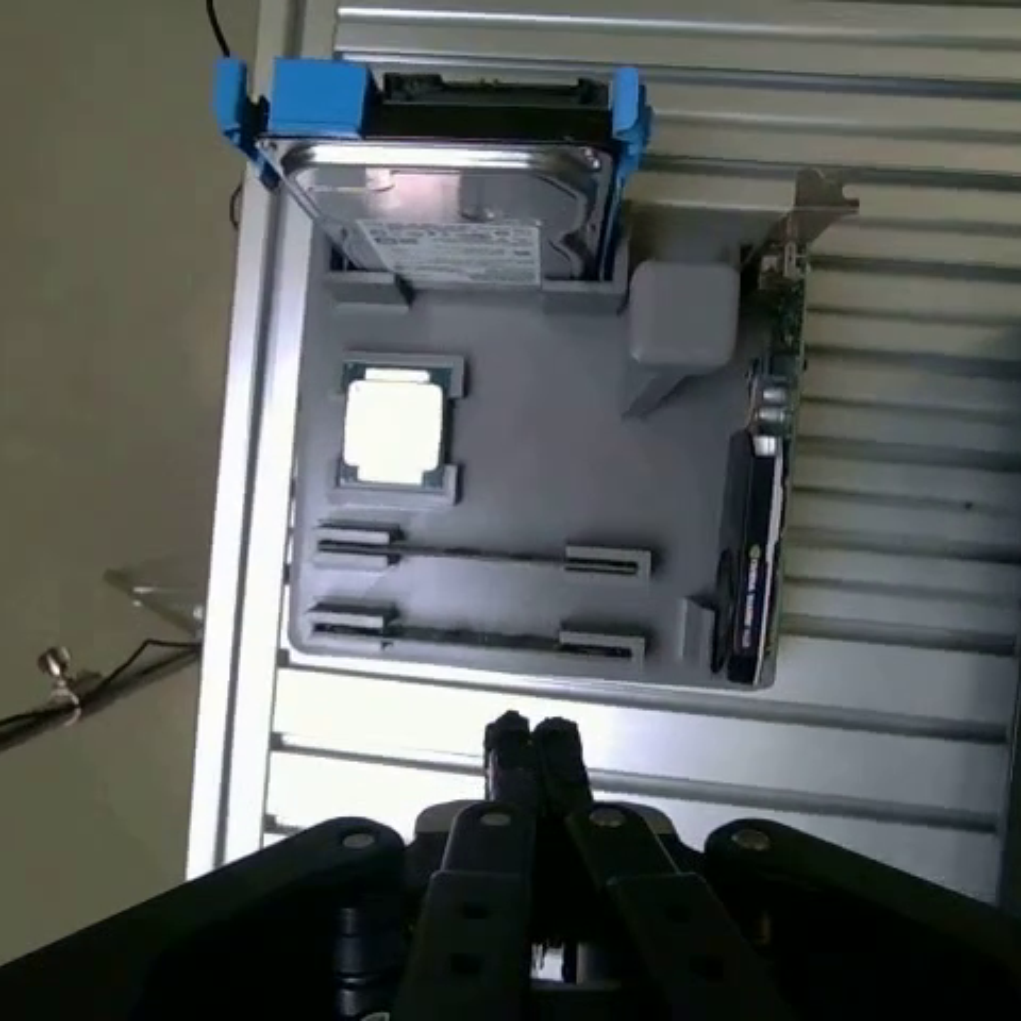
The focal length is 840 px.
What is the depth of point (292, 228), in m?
0.389
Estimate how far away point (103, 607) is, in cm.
126.2
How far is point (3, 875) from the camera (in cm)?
130.9
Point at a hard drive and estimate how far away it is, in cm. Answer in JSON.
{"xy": [437, 181], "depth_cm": 24.4}
